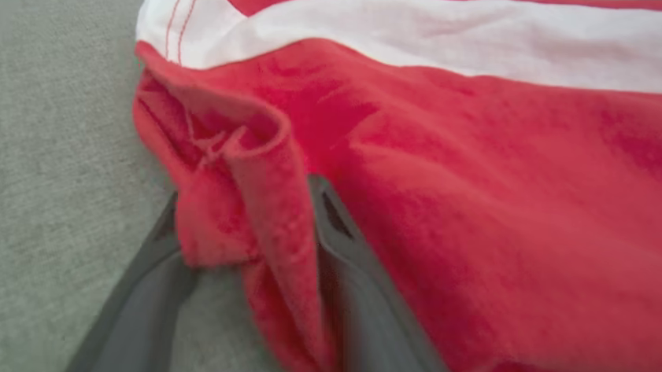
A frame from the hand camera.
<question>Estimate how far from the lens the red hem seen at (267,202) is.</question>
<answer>About 0.083 metres</answer>
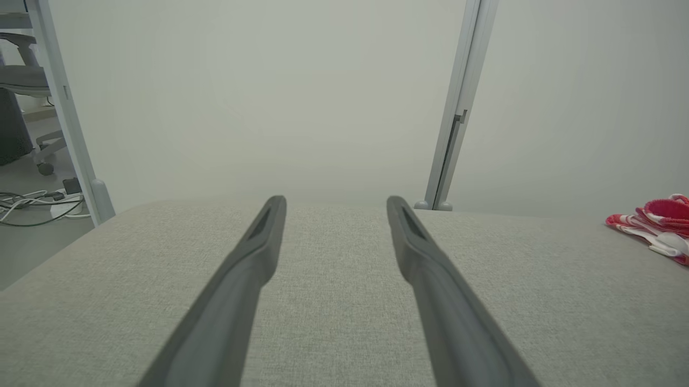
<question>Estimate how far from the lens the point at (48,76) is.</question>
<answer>About 0.658 metres</answer>
